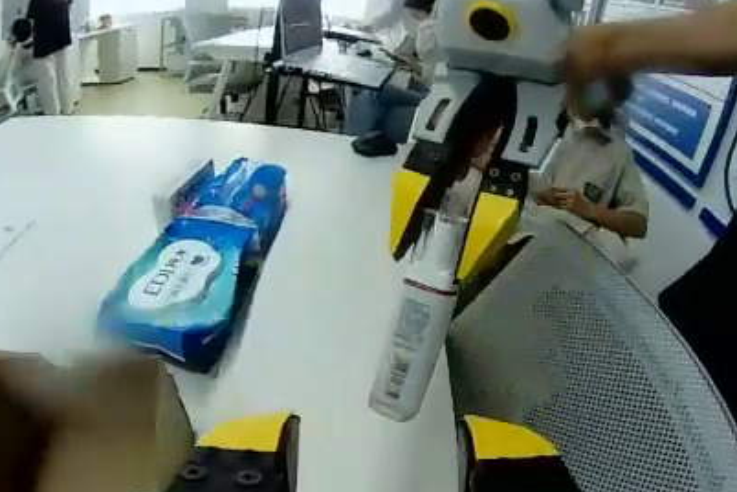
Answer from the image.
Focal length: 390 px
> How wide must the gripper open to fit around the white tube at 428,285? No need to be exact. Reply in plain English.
A grasp on the white tube at 428,285 requires a jaw opening of about 1 in.
